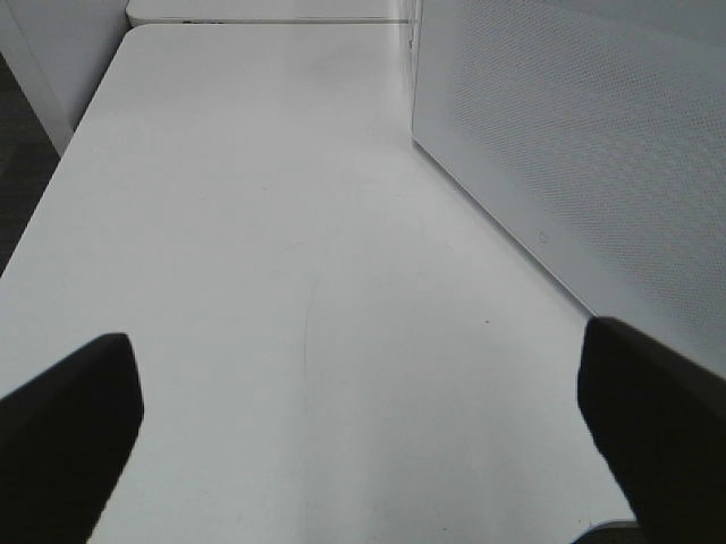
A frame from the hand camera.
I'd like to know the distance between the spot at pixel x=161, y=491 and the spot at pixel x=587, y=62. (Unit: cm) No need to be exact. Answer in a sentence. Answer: The spot at pixel x=161, y=491 and the spot at pixel x=587, y=62 sit about 37 cm from each other.
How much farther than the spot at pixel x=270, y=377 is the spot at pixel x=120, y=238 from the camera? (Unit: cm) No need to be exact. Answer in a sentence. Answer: Compared with the spot at pixel x=270, y=377, the spot at pixel x=120, y=238 is farther from the lens by 9 cm.
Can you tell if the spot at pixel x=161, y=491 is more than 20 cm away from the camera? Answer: yep
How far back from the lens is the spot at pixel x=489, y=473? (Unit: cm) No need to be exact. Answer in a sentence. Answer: Seen from the camera, the spot at pixel x=489, y=473 lies at a depth of 35 cm.
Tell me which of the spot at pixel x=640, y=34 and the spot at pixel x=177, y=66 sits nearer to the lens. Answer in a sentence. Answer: Between the spot at pixel x=640, y=34 and the spot at pixel x=177, y=66, the one more in the foreground is the spot at pixel x=640, y=34.
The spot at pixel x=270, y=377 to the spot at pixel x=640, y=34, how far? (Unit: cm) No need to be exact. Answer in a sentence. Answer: The spot at pixel x=640, y=34 lies at a distance from the spot at pixel x=270, y=377 of about 31 cm.
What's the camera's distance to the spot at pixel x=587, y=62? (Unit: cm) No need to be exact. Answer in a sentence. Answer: The distance between the lens and the spot at pixel x=587, y=62 is 33 cm.
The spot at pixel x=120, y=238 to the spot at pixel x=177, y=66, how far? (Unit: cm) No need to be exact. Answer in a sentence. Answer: Taking depth into account, the spot at pixel x=120, y=238 and the spot at pixel x=177, y=66 are 28 cm apart.
